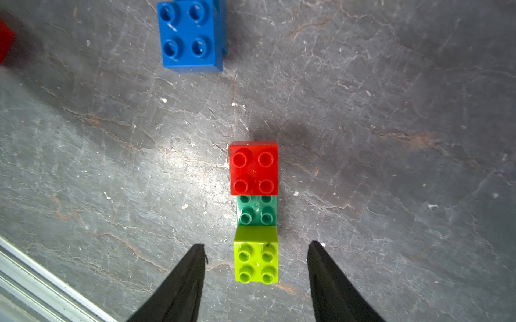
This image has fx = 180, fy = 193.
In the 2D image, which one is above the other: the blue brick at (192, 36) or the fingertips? the blue brick at (192, 36)
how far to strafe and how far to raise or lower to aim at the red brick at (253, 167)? left by 0.1 cm, up by 3.2 cm
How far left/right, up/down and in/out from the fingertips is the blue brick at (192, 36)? left by 3.5 cm, up by 9.8 cm, forward by 5.5 cm
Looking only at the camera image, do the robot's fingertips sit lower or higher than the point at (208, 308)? higher
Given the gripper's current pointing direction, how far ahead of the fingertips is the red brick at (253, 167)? 3.6 cm
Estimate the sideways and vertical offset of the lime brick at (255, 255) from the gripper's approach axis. right by 0.1 cm, down by 2.8 cm
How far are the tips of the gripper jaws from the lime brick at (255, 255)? 3.6 cm
